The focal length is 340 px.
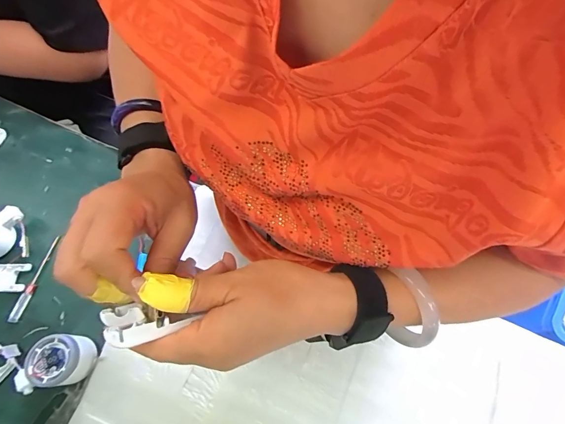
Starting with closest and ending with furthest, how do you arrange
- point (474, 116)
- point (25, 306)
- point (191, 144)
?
1. point (474, 116)
2. point (191, 144)
3. point (25, 306)

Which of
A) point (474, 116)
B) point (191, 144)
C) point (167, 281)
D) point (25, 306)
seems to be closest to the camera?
point (474, 116)

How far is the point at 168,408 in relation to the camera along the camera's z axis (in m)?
0.435

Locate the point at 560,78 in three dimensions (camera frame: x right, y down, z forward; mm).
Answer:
(103, -49, 116)

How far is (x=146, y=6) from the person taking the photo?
20.8 centimetres

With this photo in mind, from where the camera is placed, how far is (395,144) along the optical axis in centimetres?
17.6

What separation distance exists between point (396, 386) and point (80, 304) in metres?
0.459

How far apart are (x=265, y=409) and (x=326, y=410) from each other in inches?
3.04

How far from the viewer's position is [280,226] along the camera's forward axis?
9.77 inches

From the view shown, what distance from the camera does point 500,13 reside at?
119 millimetres

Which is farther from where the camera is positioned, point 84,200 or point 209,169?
point 209,169

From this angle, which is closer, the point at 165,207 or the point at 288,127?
the point at 288,127

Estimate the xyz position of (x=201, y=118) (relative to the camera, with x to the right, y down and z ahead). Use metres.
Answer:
(-0.050, -0.059, 0.217)

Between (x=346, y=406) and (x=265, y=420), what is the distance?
10.3cm

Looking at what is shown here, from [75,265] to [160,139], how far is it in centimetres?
12.4

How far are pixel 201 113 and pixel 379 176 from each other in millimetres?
117

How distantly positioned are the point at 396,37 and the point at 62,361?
499 millimetres

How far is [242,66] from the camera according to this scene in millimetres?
194

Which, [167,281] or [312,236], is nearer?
[167,281]

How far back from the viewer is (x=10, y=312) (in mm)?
500

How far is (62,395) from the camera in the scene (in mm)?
462

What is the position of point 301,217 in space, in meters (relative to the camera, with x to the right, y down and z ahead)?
(0.015, 0.004, 0.239)

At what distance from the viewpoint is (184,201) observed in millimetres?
260
